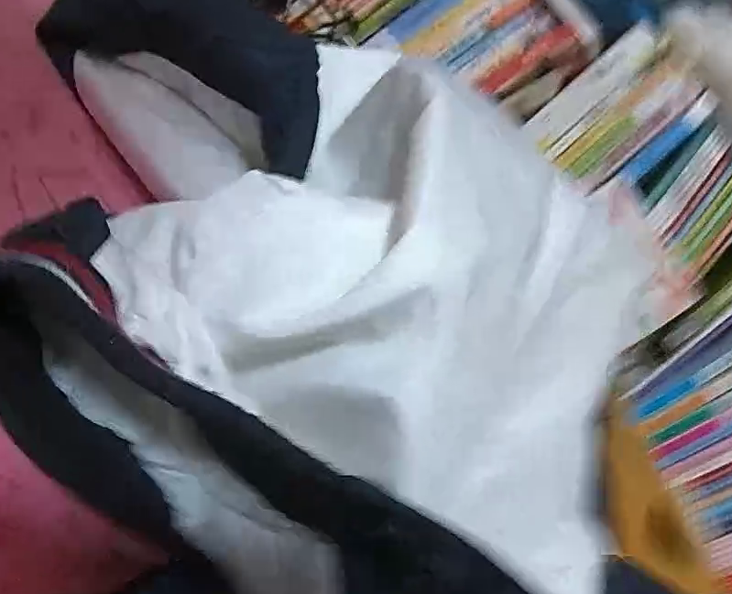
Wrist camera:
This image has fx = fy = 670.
So how far away from us is the spot at pixel (668, 187) in this picture? Answer in a sentence.
In this image, the depth of the spot at pixel (668, 187) is roughly 534 mm.
What is the direct line distance between the spot at pixel (583, 57) and the spot at pixel (678, 70)? Answer in a sentence.
The estimated distance from the spot at pixel (678, 70) to the spot at pixel (583, 57) is 87 mm.
Give me the depth of the spot at pixel (673, 76). Answer in a sentence.
From the lens, the spot at pixel (673, 76) is about 526 mm away.
Please compute the straight-line distance between the spot at pixel (668, 187) and the spot at pixel (656, 177). Answer in a sentence.
The distance of the spot at pixel (668, 187) from the spot at pixel (656, 177) is about 13 mm.
From where this photo was taken, how far away is the spot at pixel (656, 177)? Answer in a sentence.
The distance from the camera to the spot at pixel (656, 177) is 537 mm.
Can you tell how far the spot at pixel (684, 402) is from the camera? Answer in a sentence.
Looking through the camera, the spot at pixel (684, 402) is about 492 mm away.
Determine the distance from the spot at pixel (679, 173) to the spot at pixel (684, 402). Answer in a sentence.
A string stretched from the spot at pixel (679, 173) to the spot at pixel (684, 402) would measure 191 mm.
